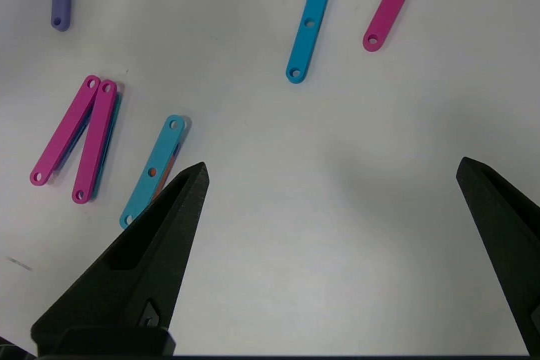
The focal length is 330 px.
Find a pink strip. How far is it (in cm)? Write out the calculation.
Pixel: (64, 134)
Endpoints: (35, 185), (97, 77)
Size in the image = √((97 - 35)² + (185 - 77)²) = 125 px
Physical size ≈ 12.9 cm
Distance = focal length · physical size / size in the image = 330 · 12.9 / 125 = 34.1 cm
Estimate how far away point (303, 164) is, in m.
0.29
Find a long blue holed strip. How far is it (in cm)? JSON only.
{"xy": [306, 24], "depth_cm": 30.9}
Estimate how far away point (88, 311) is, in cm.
6.8
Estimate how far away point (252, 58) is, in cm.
31.8
